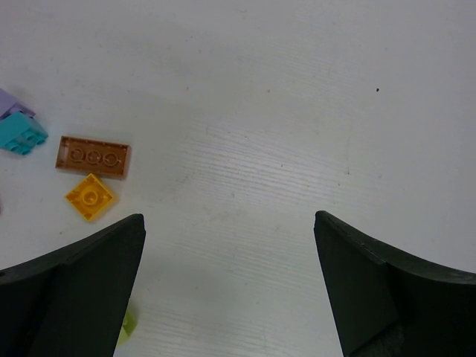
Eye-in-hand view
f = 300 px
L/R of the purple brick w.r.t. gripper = left
